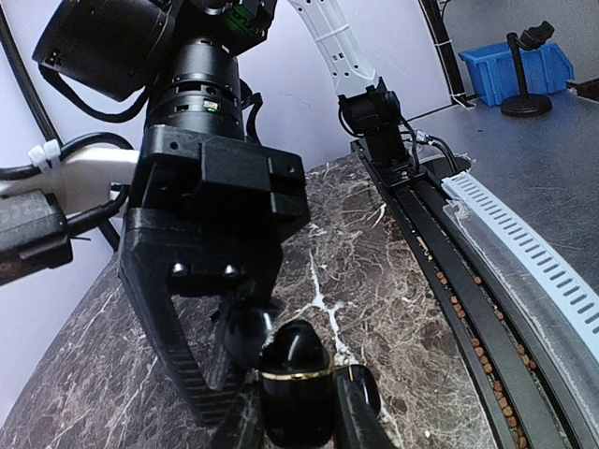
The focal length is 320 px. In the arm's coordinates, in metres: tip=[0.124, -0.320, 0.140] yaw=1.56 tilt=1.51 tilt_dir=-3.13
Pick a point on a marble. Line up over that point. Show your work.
Marble: at (98, 392)
Going straight down, the gripper lands at: (299, 396)
Error right in the image ~ -0.342 m
Error up in the image ~ 0.134 m
Image right, in the arm's axes = (cos(yaw), sin(yaw)) = (cos(1.56), sin(1.56)) = (0.011, 1.000)
Image up, in the arm's axes = (-sin(yaw), cos(yaw)) = (-1.000, 0.011)
Move = error right * image right + error up * image up = -0.342 * (0.011, 1.000) + 0.134 * (-1.000, 0.011) = (-0.138, -0.341) m
Target = tip + move = (0.124, -0.320) + (-0.138, -0.341) = (-0.014, -0.661) m
Length of the move = sqrt((-0.138)**2 + (-0.341)**2) = 0.368 m
Lined up before moving (within 0.02 m)? 0.368 >= 0.02, so no
